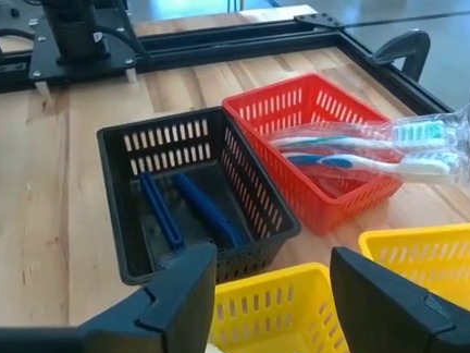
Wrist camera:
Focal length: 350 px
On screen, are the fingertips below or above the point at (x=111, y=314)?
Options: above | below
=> above
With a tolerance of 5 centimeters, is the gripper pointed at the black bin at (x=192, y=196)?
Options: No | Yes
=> No
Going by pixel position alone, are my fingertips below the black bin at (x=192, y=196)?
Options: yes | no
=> yes
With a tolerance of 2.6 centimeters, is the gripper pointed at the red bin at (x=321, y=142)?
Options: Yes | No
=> No
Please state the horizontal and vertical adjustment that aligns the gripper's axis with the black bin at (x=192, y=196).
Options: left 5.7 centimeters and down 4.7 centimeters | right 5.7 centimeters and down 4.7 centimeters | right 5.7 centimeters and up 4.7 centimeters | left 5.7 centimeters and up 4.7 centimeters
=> left 5.7 centimeters and down 4.7 centimeters
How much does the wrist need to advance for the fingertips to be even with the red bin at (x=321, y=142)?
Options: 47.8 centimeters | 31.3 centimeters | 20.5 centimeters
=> 20.5 centimeters
